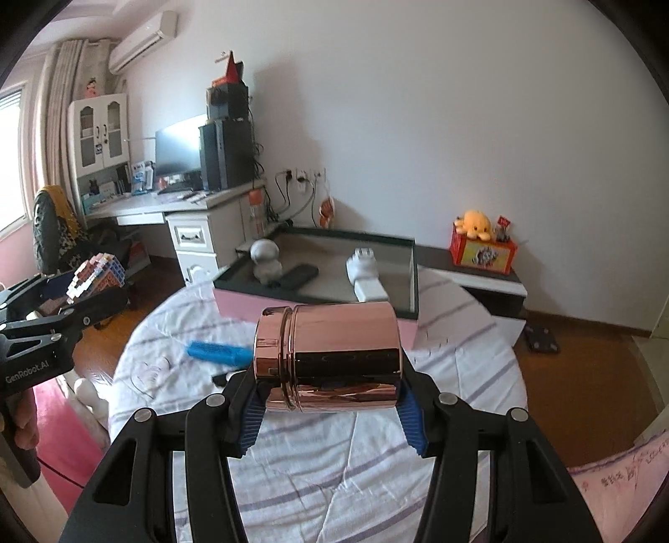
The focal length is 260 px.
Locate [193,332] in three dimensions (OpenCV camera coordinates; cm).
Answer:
(-19.3, 6.6, 32.7)

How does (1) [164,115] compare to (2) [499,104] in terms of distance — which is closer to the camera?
(2) [499,104]

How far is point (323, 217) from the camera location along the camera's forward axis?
1.362m

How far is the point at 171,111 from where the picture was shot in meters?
1.312

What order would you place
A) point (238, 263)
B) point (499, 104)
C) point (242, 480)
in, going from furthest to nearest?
point (499, 104)
point (238, 263)
point (242, 480)

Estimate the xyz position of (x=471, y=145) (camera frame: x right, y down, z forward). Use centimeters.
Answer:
(73.1, -72.1, 103.5)

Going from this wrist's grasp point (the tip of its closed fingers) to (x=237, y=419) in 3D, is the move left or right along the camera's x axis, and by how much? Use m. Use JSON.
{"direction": "left", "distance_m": 0.029}

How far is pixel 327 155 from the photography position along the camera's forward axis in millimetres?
1271

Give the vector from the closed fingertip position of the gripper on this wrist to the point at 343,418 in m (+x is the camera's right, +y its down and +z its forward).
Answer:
(0.013, 0.093, 0.100)

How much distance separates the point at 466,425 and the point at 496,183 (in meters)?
1.455

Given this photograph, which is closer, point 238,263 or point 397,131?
point 238,263

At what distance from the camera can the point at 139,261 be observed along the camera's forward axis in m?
1.965

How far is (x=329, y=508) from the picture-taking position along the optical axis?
0.149 metres

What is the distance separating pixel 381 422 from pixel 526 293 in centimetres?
115.8

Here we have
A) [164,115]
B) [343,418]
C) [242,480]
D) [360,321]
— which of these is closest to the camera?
[360,321]

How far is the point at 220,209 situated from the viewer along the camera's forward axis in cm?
109.3

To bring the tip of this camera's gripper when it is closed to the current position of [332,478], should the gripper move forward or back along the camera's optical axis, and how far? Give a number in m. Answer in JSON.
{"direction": "forward", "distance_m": 0.044}

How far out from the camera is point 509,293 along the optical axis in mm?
982

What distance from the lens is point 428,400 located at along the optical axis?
7.6 centimetres

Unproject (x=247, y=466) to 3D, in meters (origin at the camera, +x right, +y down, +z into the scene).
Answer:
(-0.072, 0.159, 0.179)

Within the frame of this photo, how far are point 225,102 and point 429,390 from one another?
4.668 ft

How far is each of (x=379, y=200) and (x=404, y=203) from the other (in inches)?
5.32

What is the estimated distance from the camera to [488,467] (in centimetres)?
15.8

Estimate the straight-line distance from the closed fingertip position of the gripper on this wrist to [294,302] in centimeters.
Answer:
19.3

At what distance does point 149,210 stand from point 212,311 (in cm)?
115.4

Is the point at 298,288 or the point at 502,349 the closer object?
the point at 502,349

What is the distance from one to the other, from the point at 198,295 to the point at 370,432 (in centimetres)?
34.8
